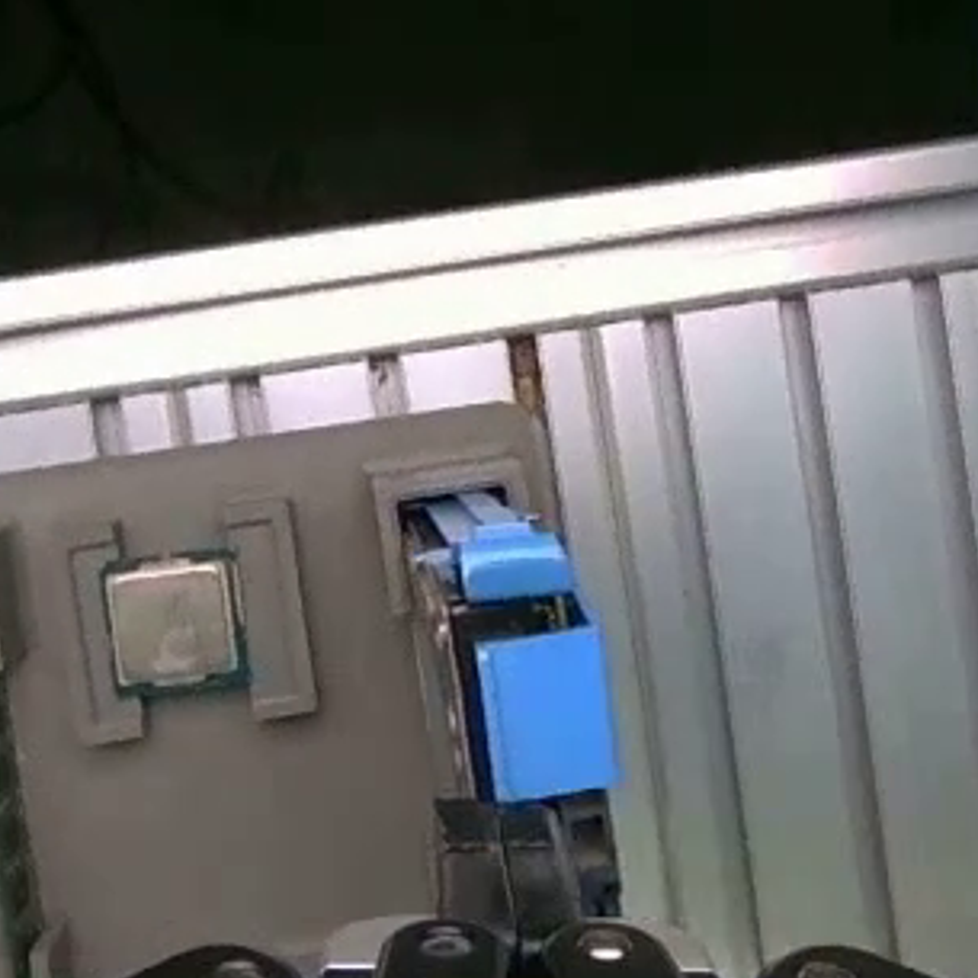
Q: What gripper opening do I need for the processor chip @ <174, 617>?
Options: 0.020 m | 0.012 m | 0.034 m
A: 0.034 m
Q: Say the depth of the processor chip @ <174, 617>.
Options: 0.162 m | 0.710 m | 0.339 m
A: 0.339 m
